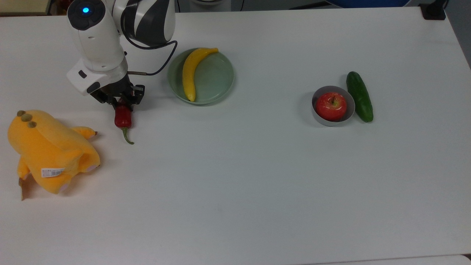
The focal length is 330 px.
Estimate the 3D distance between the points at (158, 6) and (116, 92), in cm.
24.3
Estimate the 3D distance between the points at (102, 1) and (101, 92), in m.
0.309
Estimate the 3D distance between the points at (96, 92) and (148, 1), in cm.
29.6
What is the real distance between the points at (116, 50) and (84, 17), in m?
0.095
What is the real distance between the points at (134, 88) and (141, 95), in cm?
2.7
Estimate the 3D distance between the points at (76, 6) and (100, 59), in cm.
10.5
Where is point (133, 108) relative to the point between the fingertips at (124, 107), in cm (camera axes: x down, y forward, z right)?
0.3, -1.0, 3.0
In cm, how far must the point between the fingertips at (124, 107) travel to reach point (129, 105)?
3.9
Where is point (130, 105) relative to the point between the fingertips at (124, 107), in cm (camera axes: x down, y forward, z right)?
-0.4, -2.9, 2.8
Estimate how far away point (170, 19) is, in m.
0.681
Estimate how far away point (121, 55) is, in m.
0.707
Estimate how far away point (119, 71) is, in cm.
72.2
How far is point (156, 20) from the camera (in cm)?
65.6
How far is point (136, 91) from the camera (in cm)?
83.9
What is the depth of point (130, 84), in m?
0.822
